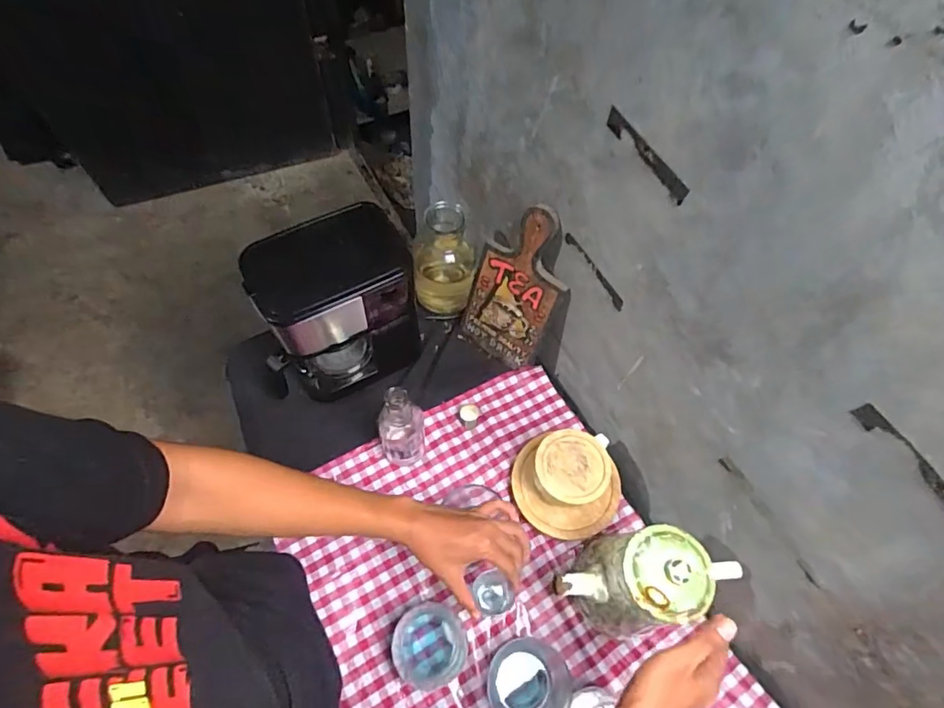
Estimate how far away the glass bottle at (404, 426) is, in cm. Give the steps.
Edge pixels: (398, 386), (404, 466)
Real span ≈ 11.1 cm
Span in pixels = √((404 - 398)² + (466 - 386)²) = 80 px
Focal length ≈ 510 px
Distance from the camera = focal length × real span / span in pixels = 510 × 11.1 / 80 = 70.8 cm
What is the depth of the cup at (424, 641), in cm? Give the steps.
Edge pixels: (428, 601), (428, 691)
Real span ≈ 11.4 cm
Span in pixels = 691 - 601 = 90 px
Distance from the camera = focal length × real span / span in pixels = 510 × 11.4 / 90 = 64.6 cm
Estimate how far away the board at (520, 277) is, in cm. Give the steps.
Edge pixels: (554, 212), (486, 353)
Real span ≈ 23.5 cm
Span in pixels = √((554 - 486)² + (353 - 212)²) = 157 px
Distance from the camera = focal length × real span / span in pixels = 510 × 23.5 / 157 = 76.3 cm
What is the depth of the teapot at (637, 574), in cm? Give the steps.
Edge pixels: (570, 602), (739, 562)
Real span ≈ 20.6 cm
Span in pixels = √((739 - 570)² + (602 - 562)²) = 174 px
Distance from the camera = focal length × real span / span in pixels = 510 × 20.6 / 174 = 60.4 cm
